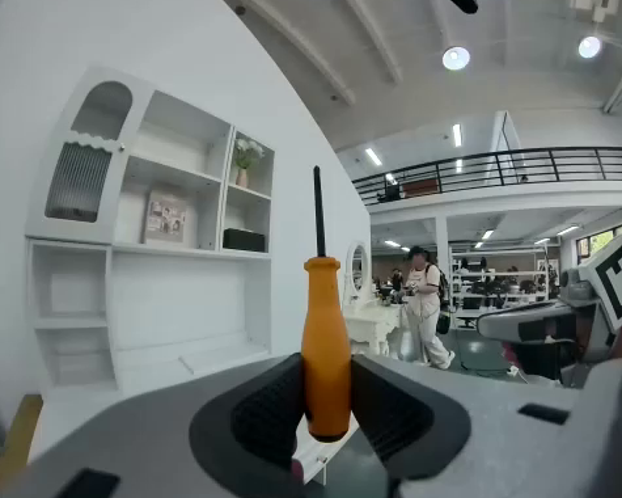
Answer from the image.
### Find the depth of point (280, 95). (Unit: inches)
Approximately 56.4 in.

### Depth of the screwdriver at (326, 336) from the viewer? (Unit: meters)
Around 0.096 m.

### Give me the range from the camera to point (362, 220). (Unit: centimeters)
Roughly 255.3 cm.

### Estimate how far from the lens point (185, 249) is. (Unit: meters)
Roughly 0.684 m.

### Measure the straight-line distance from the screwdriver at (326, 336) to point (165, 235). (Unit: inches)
Roughly 35.7 in in a straight line.

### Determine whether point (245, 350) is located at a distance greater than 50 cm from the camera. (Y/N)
Y

